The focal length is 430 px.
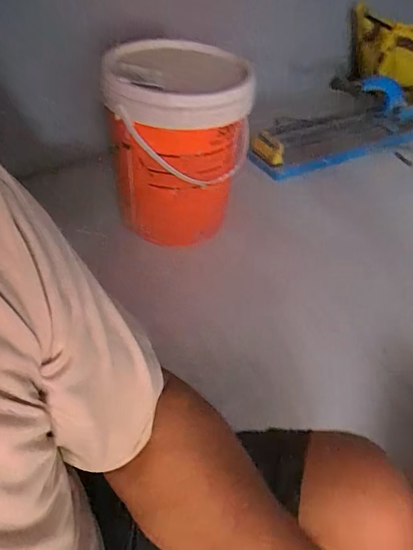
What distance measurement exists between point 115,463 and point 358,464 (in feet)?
0.840

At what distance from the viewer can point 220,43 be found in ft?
3.065

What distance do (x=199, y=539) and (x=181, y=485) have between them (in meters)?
0.036

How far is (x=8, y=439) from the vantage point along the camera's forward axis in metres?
0.206

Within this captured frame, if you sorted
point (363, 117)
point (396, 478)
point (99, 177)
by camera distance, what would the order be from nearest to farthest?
point (396, 478)
point (99, 177)
point (363, 117)

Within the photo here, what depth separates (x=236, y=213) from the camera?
43.72 inches

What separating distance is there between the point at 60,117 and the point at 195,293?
1.776ft

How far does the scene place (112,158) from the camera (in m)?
0.935

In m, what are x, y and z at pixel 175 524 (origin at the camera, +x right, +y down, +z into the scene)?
(-0.022, 0.179, 0.310)

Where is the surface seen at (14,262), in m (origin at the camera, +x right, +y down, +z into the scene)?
(-0.092, -0.006, 0.206)

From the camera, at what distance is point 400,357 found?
1166 millimetres

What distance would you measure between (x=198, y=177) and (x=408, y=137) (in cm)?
95.0

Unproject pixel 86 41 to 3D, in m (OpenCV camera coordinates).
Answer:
(-0.211, -0.411, 0.758)

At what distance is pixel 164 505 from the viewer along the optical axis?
1.042ft

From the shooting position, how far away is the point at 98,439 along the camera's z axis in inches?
11.07

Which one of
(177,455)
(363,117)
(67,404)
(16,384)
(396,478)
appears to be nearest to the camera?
(16,384)

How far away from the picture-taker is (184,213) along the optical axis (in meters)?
0.967

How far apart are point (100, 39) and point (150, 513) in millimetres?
733

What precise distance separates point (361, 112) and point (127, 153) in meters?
0.834

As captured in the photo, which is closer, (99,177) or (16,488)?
(16,488)

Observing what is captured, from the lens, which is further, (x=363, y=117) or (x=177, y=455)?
(x=363, y=117)

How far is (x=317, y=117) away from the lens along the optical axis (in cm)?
146.6

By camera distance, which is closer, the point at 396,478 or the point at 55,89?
the point at 396,478
